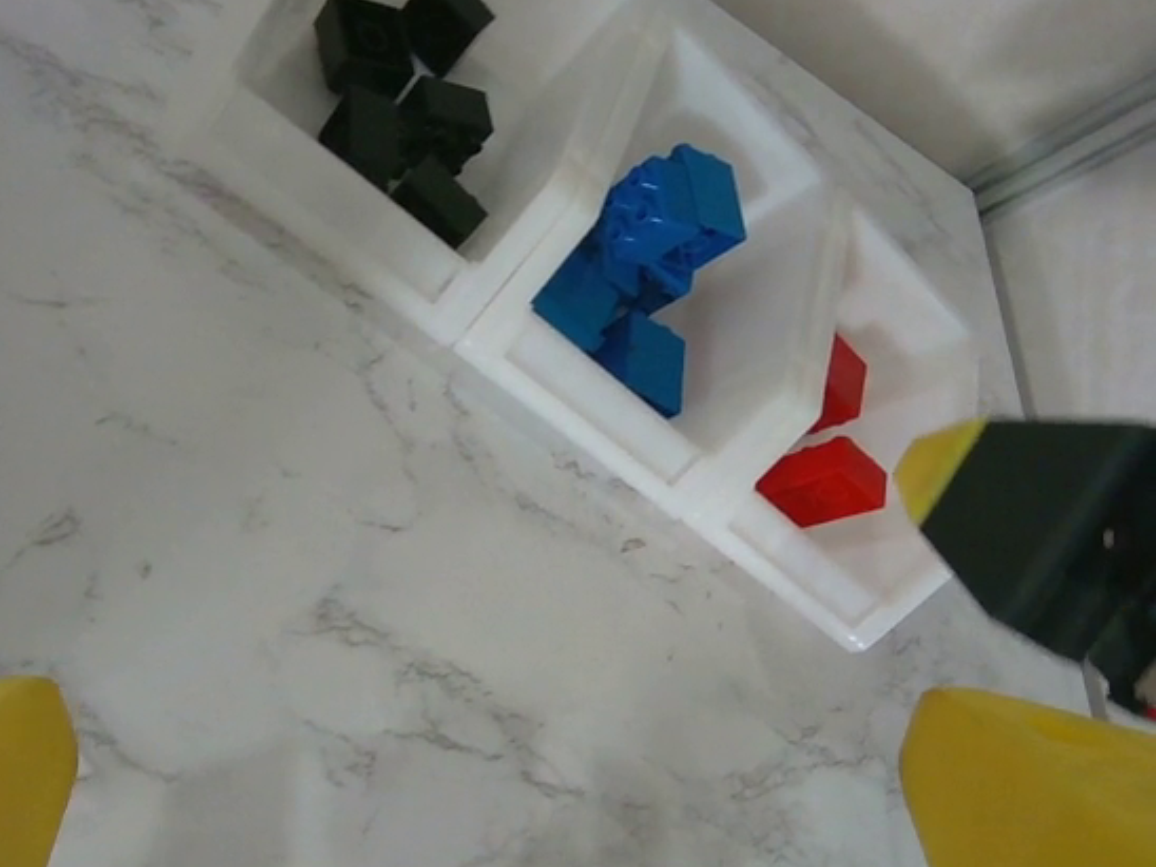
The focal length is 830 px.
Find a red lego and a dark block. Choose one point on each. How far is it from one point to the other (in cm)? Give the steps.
Red lego: pixel (830, 482), depth: about 35.6 cm
Dark block: pixel (361, 34), depth: about 32.2 cm
Gap in the image plane: about 26.5 cm
Depth gap = 35.6 - 32.2 = 3.4 cm
Distance = sqrt(gap in the image plane^2 + depth gap^2) = sqrt(26.5^2 + 3.4^2) = 26.7 cm
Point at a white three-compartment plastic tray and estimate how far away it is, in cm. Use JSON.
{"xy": [595, 72], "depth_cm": 32.0}
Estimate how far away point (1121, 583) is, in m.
0.20
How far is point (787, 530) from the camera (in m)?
0.35
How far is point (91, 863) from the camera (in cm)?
21.6
